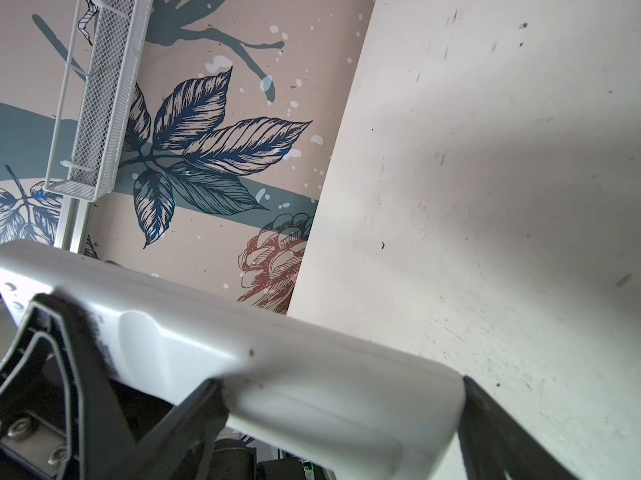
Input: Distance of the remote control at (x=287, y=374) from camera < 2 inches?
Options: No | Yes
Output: No
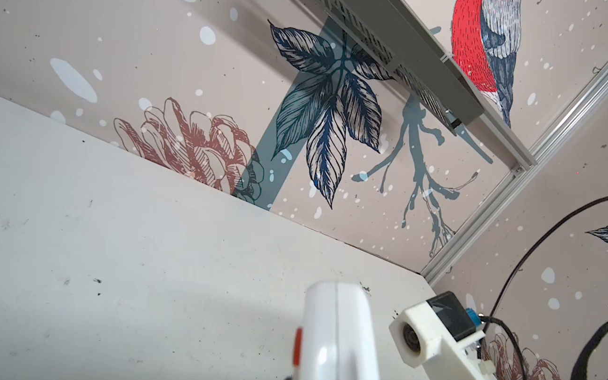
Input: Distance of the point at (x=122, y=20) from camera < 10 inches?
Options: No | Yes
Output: No
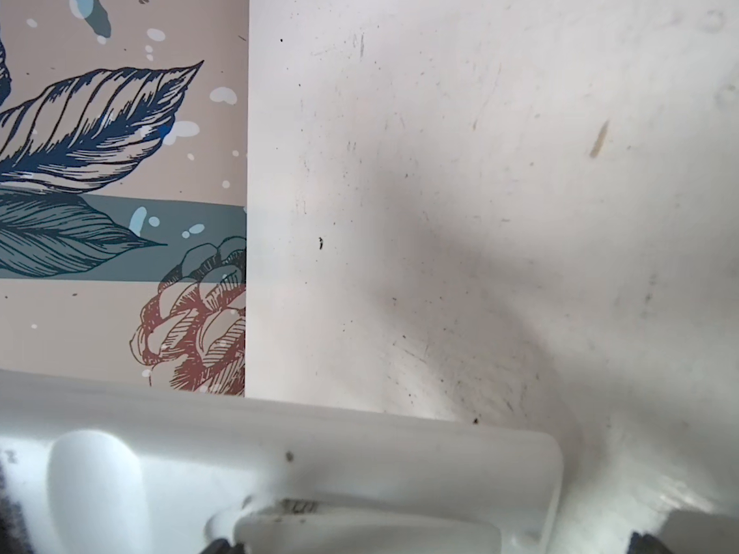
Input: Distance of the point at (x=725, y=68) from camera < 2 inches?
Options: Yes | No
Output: No
